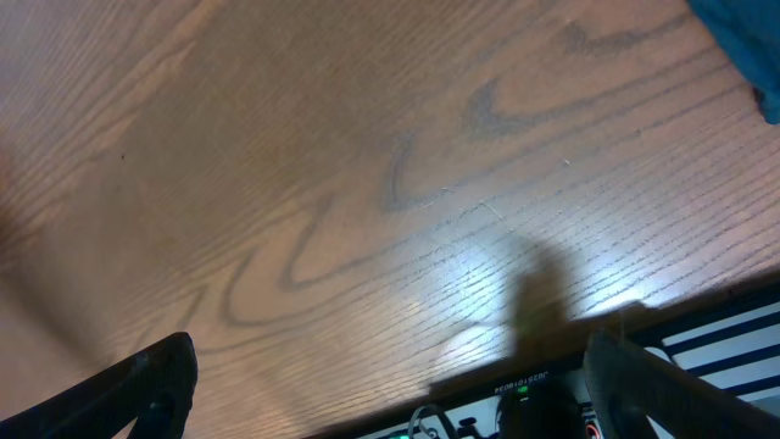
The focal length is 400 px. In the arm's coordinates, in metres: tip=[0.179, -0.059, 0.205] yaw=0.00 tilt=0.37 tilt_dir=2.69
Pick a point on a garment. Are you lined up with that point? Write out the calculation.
Garment: at (740, 20)
Spot straight below the gripper: (485, 190)
Gap right in the image ≈ 0.130 m
Gap up in the image ≈ 0.106 m
Image right, in the arm's axes = (cos(yaw), sin(yaw)) = (cos(0.00), sin(0.00)) = (1.000, 0.000)
Image up, in the arm's axes = (-sin(yaw), cos(yaw)) = (0.000, 1.000)
Move = gap right × image right + gap up × image up = 0.130 × (1.000, 0.000) + 0.106 × (0.000, 1.000) = (0.130, 0.106) m
Goal = tip + move = (0.179, -0.059) + (0.130, 0.106) = (0.309, 0.047) m
Distance to move = √(0.130² + 0.106²) = 0.168 m
Lined up (within 0.02 m)? 0.168 ≥ 0.02, so no
